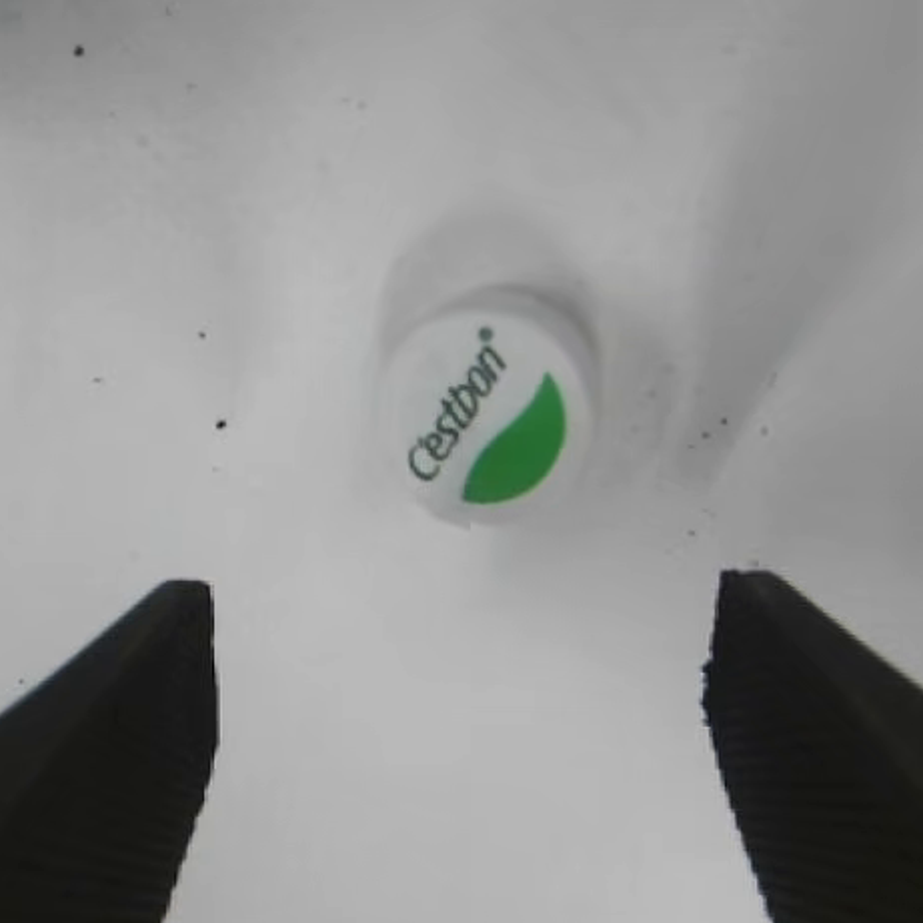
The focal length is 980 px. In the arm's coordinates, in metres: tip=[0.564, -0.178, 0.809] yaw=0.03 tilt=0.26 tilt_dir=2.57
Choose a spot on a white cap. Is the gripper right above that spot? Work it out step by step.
White cap: at (489, 411)
Spot straight below the gripper: (502, 561)
Gap right in the image ≈ 0.000 m
Gap up in the image ≈ 0.026 m
Image right, in the arm's axes = (cos(yaw), sin(yaw)) = (cos(0.03), sin(0.03)) = (1.000, 0.030)
Image up, in the arm's axes = (-sin(yaw), cos(yaw)) = (-0.030, 1.000)
Move = gap right · image right + gap up · image up = 0.000 · (1.000, 0.030) + 0.026 · (-0.030, 1.000) = (-0.001, 0.026) m
Goal = tip + move = (0.564, -0.178) + (-0.001, 0.026) = (0.563, -0.152) m
Length of the move = √((-0.001)² + 0.026²) = 0.026 m
Lined up (within 0.02 m)? 0.026 ≥ 0.02, so no
